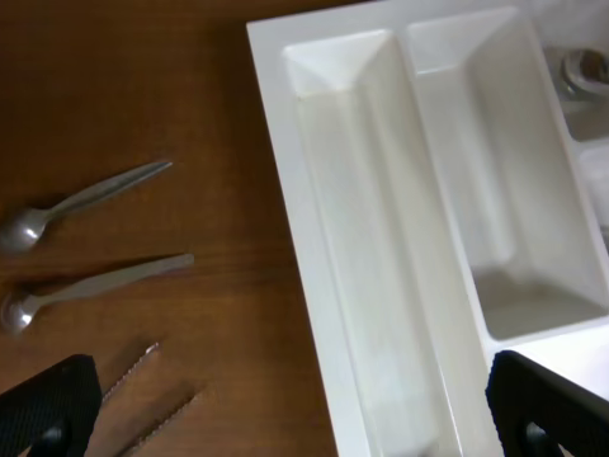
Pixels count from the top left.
Q1. In terms of distance from the camera, does the point at [189, 207] exceed the point at [470, 357]? Answer in JSON.
A1. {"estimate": true}

Q2. How far from the camera would you say the point at [414, 234] is in cm? No need to be exact. Answer in JSON.
A2. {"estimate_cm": 28}

Q3. the depth at the point at [226, 60] in cm? No need to be exact. Answer in JSON.
A3. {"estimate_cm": 30}

Q4. Give me the direct distance from the point at [414, 234] to the point at [189, 207]. Use cm. No need to be exact. Answer in JSON.
A4. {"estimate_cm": 16}

